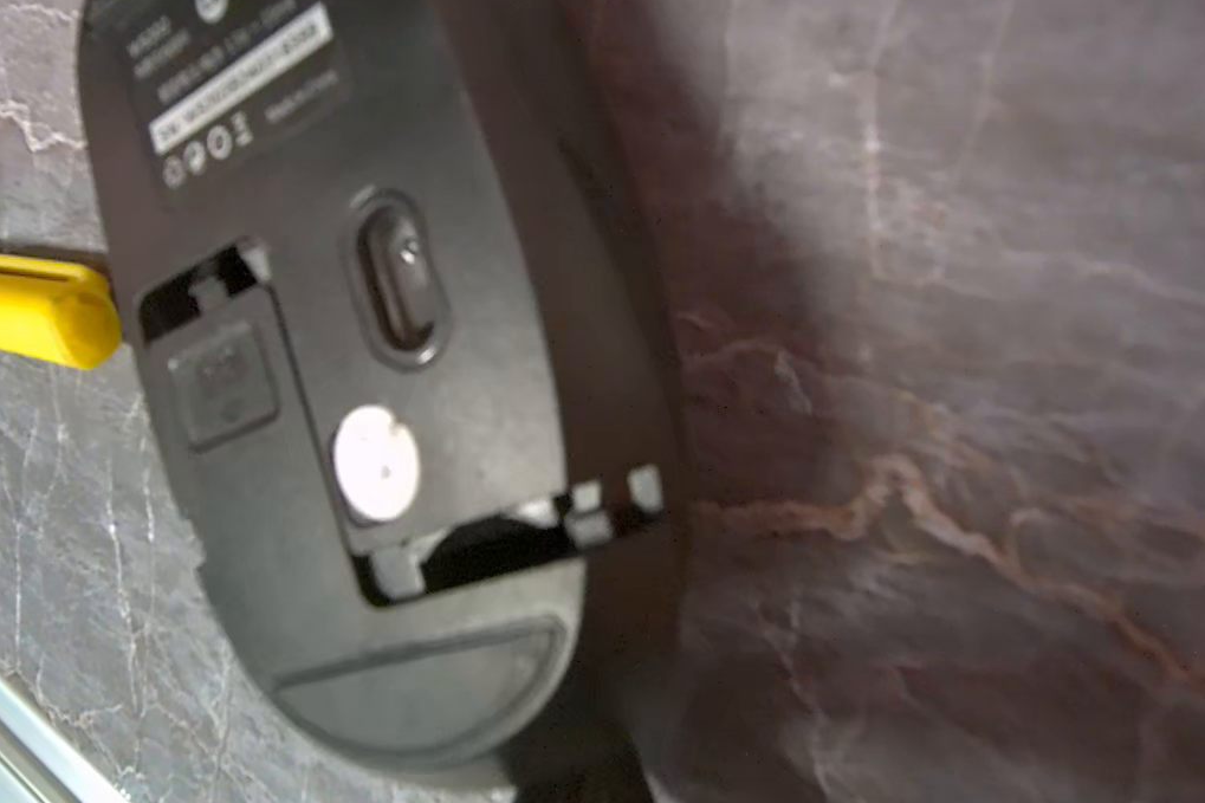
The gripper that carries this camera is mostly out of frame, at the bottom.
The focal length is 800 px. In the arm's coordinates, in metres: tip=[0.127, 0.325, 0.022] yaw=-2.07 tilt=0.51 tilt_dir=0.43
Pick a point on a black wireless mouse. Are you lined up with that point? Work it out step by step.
Black wireless mouse: at (392, 306)
Where the gripper would land: (614, 712)
Gap right in the picture ≈ -0.010 m
Gap up in the picture ≈ 0.055 m
Picture right, in the arm's axes = (cos(yaw), sin(yaw)) = (cos(-2.07), sin(-2.07)) = (-0.479, -0.878)
Picture up, in the arm's axes = (-sin(yaw), cos(yaw)) = (0.878, -0.479)
Move = gap right · picture right + gap up · picture up = -0.010 · (-0.479, -0.878) + 0.055 · (0.878, -0.479) = (0.053, -0.018) m
Goal = tip + move = (0.127, 0.325) + (0.053, -0.018) = (0.180, 0.307) m
Length of the move = √(0.053² + (-0.018)²) = 0.056 m
Lined up (within 0.02 m)? 0.056 ≥ 0.02, so no
